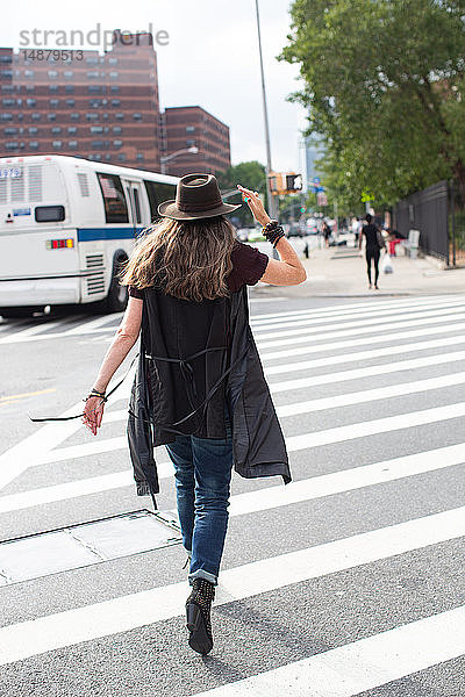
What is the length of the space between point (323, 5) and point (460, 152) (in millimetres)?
8711

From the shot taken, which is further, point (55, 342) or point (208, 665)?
point (55, 342)

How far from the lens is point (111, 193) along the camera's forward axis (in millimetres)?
17766

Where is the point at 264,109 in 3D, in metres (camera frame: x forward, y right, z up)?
(28.86, 1.08, 8.07)

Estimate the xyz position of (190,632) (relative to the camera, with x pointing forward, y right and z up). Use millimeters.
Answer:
(3332, -165, -1108)

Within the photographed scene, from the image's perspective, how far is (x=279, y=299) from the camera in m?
19.9

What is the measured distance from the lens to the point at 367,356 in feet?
35.1

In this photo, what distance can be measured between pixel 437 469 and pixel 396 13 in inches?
1056

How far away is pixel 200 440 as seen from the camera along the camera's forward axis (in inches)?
139

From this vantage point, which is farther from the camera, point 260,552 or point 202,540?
point 260,552

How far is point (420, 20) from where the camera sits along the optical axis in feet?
95.6

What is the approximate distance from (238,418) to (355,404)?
4.61 m

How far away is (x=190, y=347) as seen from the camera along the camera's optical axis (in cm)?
349

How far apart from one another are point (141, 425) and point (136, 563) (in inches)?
38.7

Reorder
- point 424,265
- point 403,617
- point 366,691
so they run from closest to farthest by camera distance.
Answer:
point 366,691
point 403,617
point 424,265

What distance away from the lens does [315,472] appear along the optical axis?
582 cm

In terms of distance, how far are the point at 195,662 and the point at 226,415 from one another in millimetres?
974

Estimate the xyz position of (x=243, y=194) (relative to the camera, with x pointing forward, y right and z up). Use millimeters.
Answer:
(3752, 48, 676)

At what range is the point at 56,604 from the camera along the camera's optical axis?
3891 millimetres

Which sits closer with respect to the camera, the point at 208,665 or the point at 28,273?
the point at 208,665

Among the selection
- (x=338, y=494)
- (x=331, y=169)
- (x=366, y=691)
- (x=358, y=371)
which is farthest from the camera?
(x=331, y=169)

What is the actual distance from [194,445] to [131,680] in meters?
0.94

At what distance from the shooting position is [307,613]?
367 cm
